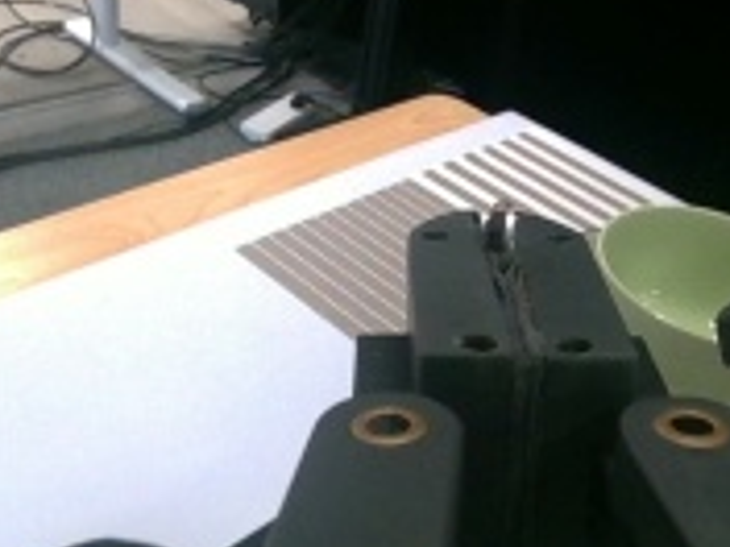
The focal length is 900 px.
> What is the distance between the camera and point [31, 520]? A rough figure will do. Tell me briefly.
I'd say 37 cm.
> Checking: how far is point [503, 457] from my camera right now? A rough figure will do. Tell me briefly.
About 9 cm.
> Is point [346, 333] nearer the camera than point [230, 441], or is it the reverse? Tell me briefly.
Point [230, 441], I think.
